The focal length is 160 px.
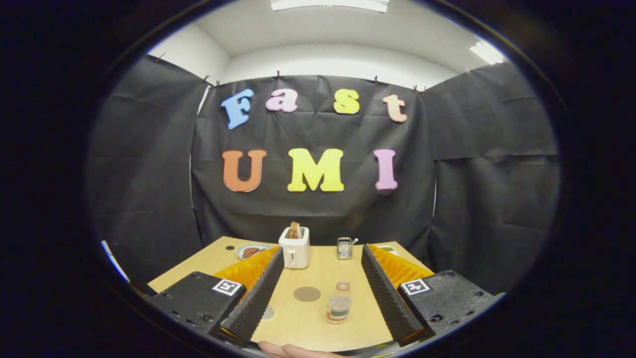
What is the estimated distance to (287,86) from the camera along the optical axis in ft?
3.42

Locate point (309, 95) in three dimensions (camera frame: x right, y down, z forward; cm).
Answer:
(-9.8, -76.5, 103.8)

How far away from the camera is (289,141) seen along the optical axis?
1.02 meters

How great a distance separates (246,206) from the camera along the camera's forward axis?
38.14 inches

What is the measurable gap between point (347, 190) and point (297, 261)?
57.6 cm

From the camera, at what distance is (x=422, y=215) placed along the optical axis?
100.7 centimetres

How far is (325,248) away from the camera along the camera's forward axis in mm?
819

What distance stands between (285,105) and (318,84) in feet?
1.09

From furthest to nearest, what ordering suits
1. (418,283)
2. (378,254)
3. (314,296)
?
(314,296)
(378,254)
(418,283)

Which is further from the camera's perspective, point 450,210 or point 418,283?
point 450,210

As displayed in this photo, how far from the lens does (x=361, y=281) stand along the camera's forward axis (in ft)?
1.64

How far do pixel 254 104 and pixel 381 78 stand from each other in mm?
1113

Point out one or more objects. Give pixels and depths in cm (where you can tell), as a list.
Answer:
- metal rack [344,247]: 70.9 cm
- clear cup [343,285]
- small clear bottle [338,307]
- round brown coaster [306,294]: 42.8 cm
- boxy white toaster [294,247]: 59.6 cm

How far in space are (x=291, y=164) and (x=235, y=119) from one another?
2.056 feet

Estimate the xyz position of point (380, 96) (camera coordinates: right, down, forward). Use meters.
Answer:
(0.464, -0.806, 1.059)

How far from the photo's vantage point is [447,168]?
35.59 inches

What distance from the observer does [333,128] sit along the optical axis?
1039 mm

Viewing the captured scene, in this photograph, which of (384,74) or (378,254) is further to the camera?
(384,74)
